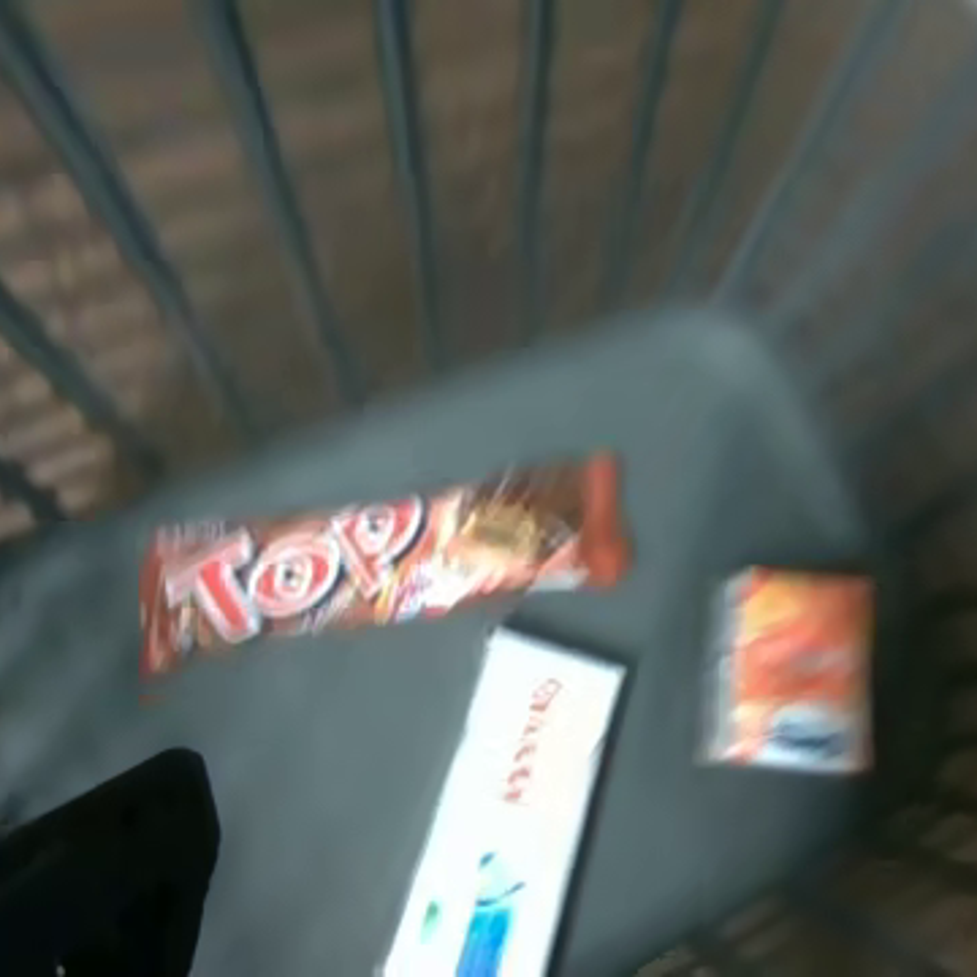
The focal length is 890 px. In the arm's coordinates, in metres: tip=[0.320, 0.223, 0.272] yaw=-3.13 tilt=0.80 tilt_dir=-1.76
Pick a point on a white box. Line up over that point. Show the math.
White box: pixel (508, 801)
Where the gripper would land: (486, 788)
Gap right in the picture ≈ 0.008 m
Gap up in the picture ≈ -0.005 m
Picture right, in the arm's axes = (cos(yaw), sin(yaw)) = (cos(-3.13), sin(-3.13)) = (-1.000, -0.012)
Picture up, in the arm's axes = (-sin(yaw), cos(yaw)) = (0.012, -1.000)
Move = gap right × picture right + gap up × picture up = 0.008 × (-1.000, -0.012) + (-0.005) × (0.012, -1.000) = (-0.008, 0.005) m
Goal = tip + move = (0.320, 0.223) + (-0.008, 0.005) = (0.312, 0.228) m
Distance to move = √((-0.008)² + 0.005²) = 0.009 m
Lined up before moving (within 0.02 m)? 0.009 < 0.02, so yes
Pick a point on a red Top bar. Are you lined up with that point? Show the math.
Red Top bar: pixel (386, 563)
Where the gripper would land: (486, 788)
Gap right in the picture ≈ -0.042 m
Gap up in the picture ≈ 0.081 m
Picture right, in the arm's axes = (cos(yaw), sin(yaw)) = (cos(-3.13), sin(-3.13)) = (-1.000, -0.012)
Picture up, in the arm's axes = (-sin(yaw), cos(yaw)) = (0.012, -1.000)
Move = gap right × picture right + gap up × picture up = -0.042 × (-1.000, -0.012) + 0.081 × (0.012, -1.000) = (0.043, -0.080) m
Goal = tip + move = (0.320, 0.223) + (0.043, -0.080) = (0.363, 0.143) m
Distance to move = √(0.043² + (-0.080)²) = 0.091 m
Lined up (within 0.02 m)? 0.091 ≥ 0.02, so no
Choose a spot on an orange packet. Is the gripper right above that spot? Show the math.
Orange packet: pixel (793, 666)
Where the gripper would land: (486, 788)
Gap right in the picture ≈ 0.112 m
Gap up in the picture ≈ 0.045 m
Picture right, in the arm's axes = (cos(yaw), sin(yaw)) = (cos(-3.13), sin(-3.13)) = (-1.000, -0.012)
Picture up, in the arm's axes = (-sin(yaw), cos(yaw)) = (0.012, -1.000)
Move = gap right × picture right + gap up × picture up = 0.112 × (-1.000, -0.012) + 0.045 × (0.012, -1.000) = (-0.111, -0.046) m
Goal = tip + move = (0.320, 0.223) + (-0.111, -0.046) = (0.209, 0.177) m
Distance to move = √((-0.111)² + (-0.046)²) = 0.120 m
Lined up (within 0.02 m)? 0.120 ≥ 0.02, so no
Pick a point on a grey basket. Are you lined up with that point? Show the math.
Grey basket: pixel (291, 164)
Where the gripper would land: (486, 788)
Gap right in the picture ≈ -0.064 m
Gap up in the picture ≈ 0.146 m
Picture right, in the arm's axes = (cos(yaw), sin(yaw)) = (cos(-3.13), sin(-3.13)) = (-1.000, -0.012)
Picture up, in the arm's axes = (-sin(yaw), cos(yaw)) = (0.012, -1.000)
Move = gap right × picture right + gap up × picture up = -0.064 × (-1.000, -0.012) + 0.146 × (0.012, -1.000) = (0.066, -0.145) m
Goal = tip + move = (0.320, 0.223) + (0.066, -0.145) = (0.386, 0.078) m
Distance to move = √(0.066² + (-0.145)²) = 0.159 m
Lined up (within 0.02 m)? 0.159 ≥ 0.02, so no
